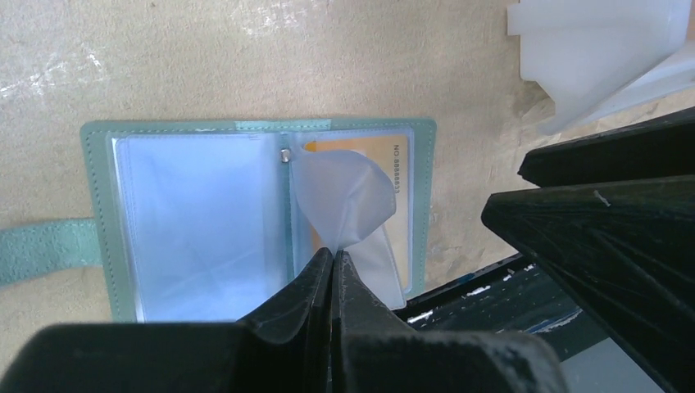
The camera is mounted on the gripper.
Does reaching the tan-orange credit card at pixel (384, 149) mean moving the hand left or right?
Right
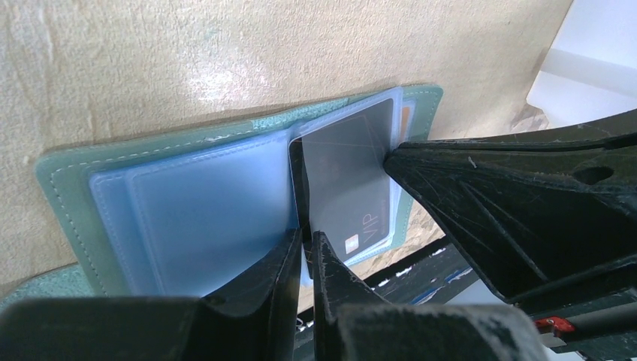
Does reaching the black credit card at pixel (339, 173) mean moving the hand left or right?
Right
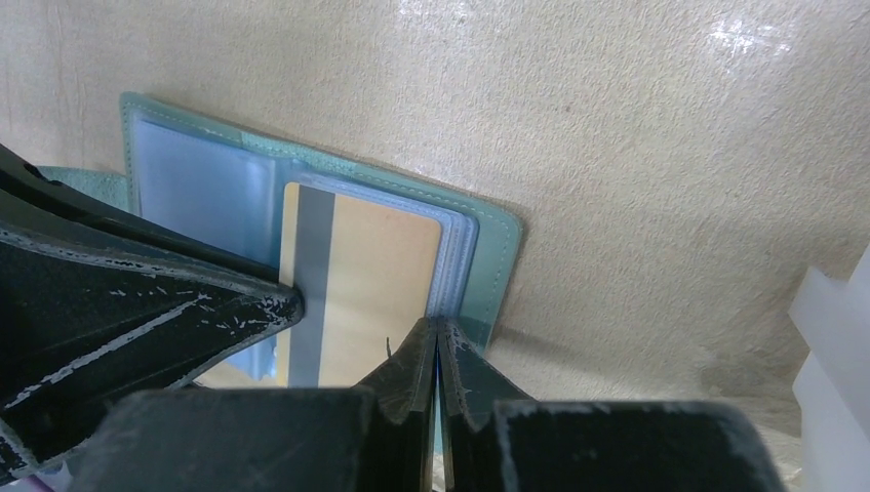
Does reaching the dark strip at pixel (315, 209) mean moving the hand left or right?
Left
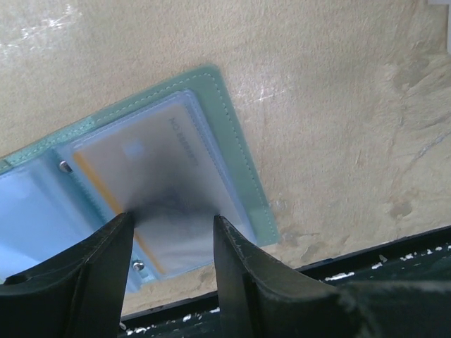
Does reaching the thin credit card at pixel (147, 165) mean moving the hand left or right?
Left
